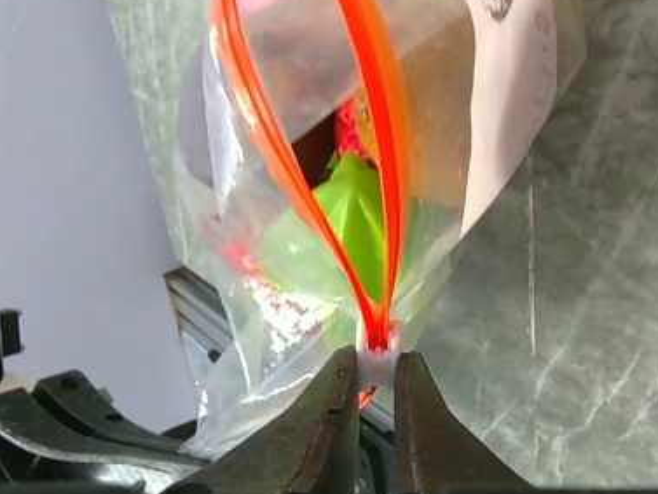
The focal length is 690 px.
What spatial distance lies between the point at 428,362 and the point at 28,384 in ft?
0.68

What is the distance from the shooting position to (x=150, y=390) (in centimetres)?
81.0

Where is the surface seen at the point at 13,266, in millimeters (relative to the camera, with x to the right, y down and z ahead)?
(-304, 20, 697)

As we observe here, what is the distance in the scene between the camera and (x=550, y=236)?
278 mm

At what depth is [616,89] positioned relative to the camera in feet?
0.75

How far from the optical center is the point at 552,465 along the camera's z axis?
0.33 meters

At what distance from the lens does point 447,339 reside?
369 mm

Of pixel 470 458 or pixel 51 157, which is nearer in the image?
pixel 470 458

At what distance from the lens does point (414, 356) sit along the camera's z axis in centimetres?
13.4

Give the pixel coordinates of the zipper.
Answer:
[374, 56]

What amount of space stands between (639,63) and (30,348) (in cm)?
67.0

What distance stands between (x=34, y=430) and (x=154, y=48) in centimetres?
38.0

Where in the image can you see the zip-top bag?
[512, 23]

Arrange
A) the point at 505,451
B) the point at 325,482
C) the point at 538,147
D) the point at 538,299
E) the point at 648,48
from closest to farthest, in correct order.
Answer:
1. the point at 325,482
2. the point at 648,48
3. the point at 538,147
4. the point at 538,299
5. the point at 505,451

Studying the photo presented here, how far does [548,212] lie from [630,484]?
12.6cm

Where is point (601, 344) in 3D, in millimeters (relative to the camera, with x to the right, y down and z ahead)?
(113, 41, 272)

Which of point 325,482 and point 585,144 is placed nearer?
point 325,482

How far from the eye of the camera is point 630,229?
0.795 feet

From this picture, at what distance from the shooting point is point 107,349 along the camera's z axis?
2.529 ft
